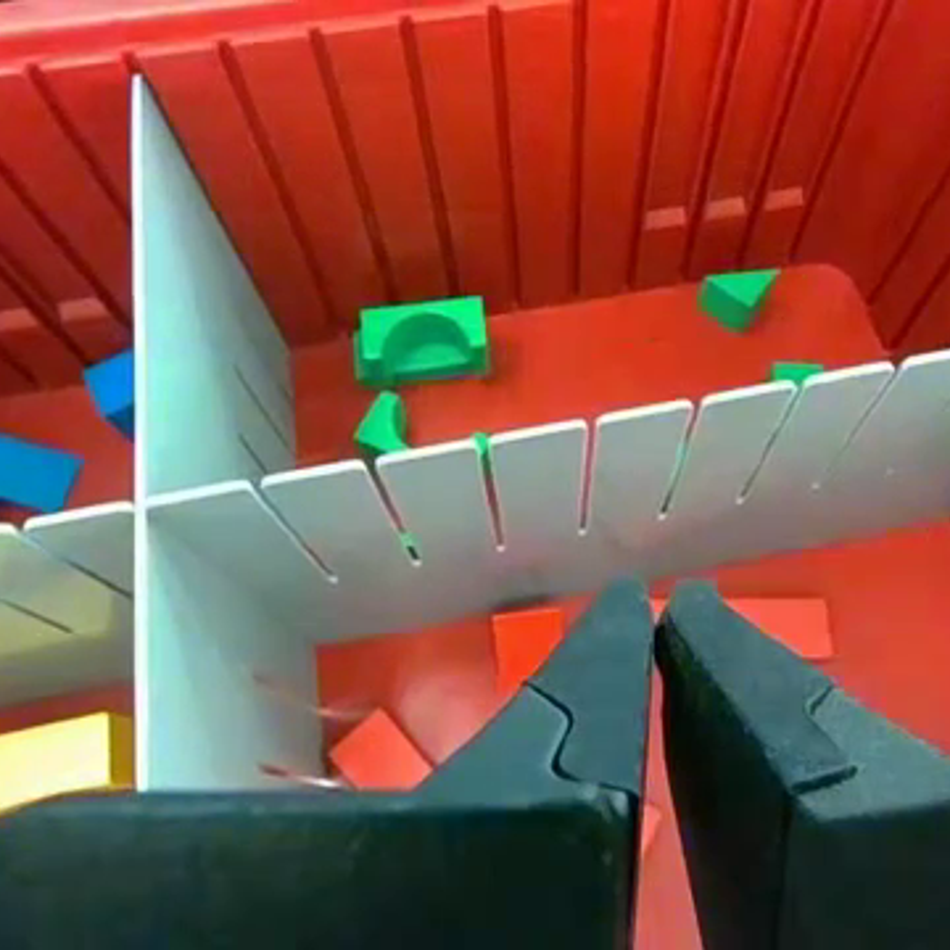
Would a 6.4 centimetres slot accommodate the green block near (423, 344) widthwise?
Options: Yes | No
Yes
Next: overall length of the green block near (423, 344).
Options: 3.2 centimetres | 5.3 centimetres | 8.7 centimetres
5.3 centimetres
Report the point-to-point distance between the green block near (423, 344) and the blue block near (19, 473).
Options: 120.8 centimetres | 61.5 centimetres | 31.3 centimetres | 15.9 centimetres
15.9 centimetres
